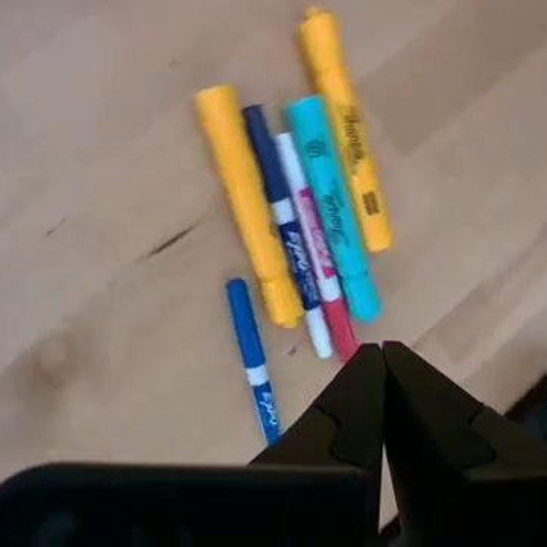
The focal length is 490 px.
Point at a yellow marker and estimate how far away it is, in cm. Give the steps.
Position in the image: (218, 107)
Edge pixels: (212, 88), (284, 325)
Size in pixels = √((284 − 212)² + (325 − 88)²) = 248 px
True size ≈ 11.7 cm
Distance = focal length × true size ÷ size in pixels = 490 × 11.7 ÷ 248 = 23.1 cm
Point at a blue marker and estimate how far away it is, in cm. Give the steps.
Position in the image: (262, 143)
Edge pixels: (250, 107), (328, 356)
Size in pixels = √((328 − 250)² + (356 − 107)²) = 261 px
True size ≈ 13.6 cm
Distance = focal length × true size ÷ size in pixels = 490 × 13.6 ÷ 261 = 25.5 cm
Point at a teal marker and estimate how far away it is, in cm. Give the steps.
Position in the image: (306, 111)
Edge pixels: (302, 98), (364, 321)
Size in pixels = √((364 − 302)² + (321 − 98)²) = 231 px
True size ≈ 11.8 cm
Distance = focal length × true size ÷ size in pixels = 490 × 11.8 ÷ 231 = 25.0 cm
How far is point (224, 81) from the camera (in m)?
0.232
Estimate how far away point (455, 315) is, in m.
0.306
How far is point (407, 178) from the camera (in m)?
0.275
